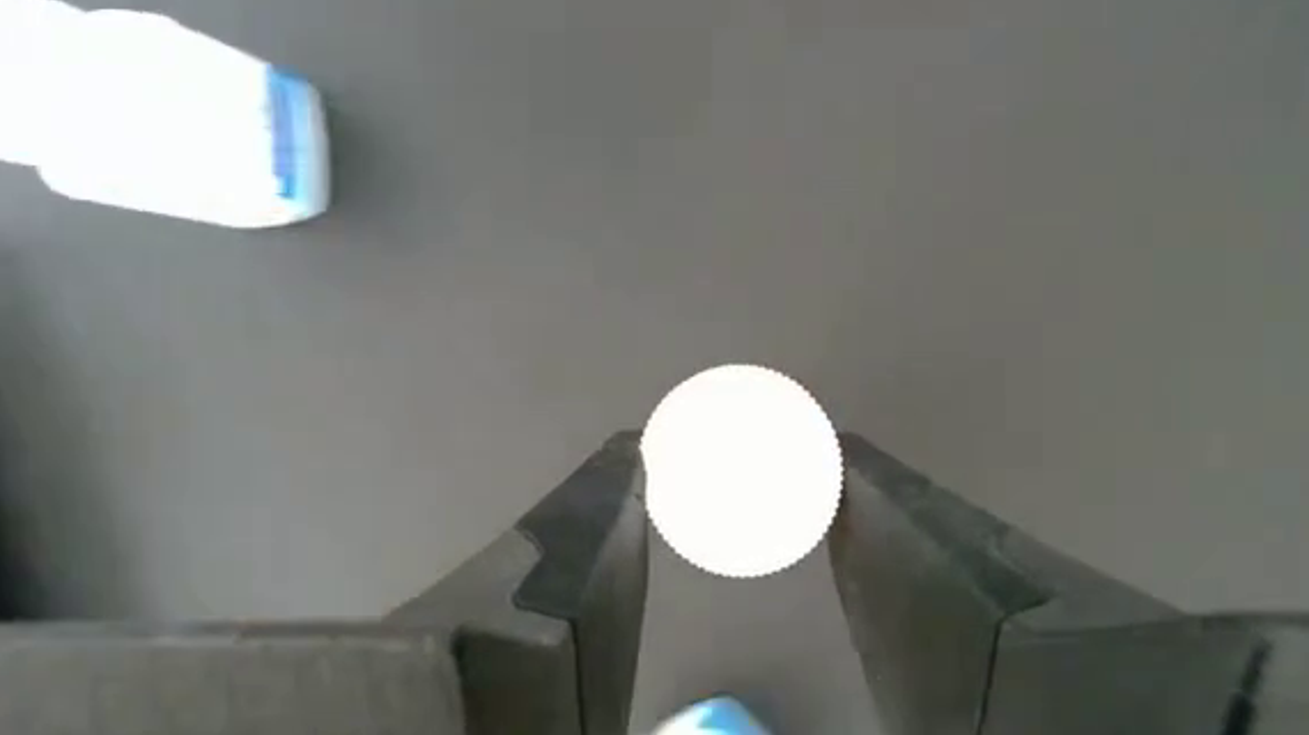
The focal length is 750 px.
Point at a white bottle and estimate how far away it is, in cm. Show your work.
Pixel: (161, 125)
Opposite edges: (118, 204), (151, 14)
Size in the image = √((151 - 118)² + (204 - 14)²) = 193 px
Physical size ≈ 5.4 cm
Distance from the camera = focal length · physical size / size in the image = 750 · 5.4 / 193 = 21.0 cm
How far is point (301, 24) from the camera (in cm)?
26.9
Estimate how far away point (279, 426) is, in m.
0.270
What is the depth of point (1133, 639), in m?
0.045
